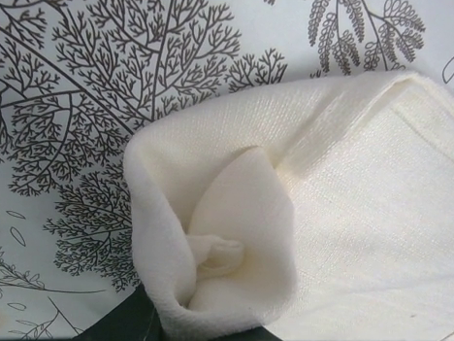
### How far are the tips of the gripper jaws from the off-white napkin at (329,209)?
6.0 cm

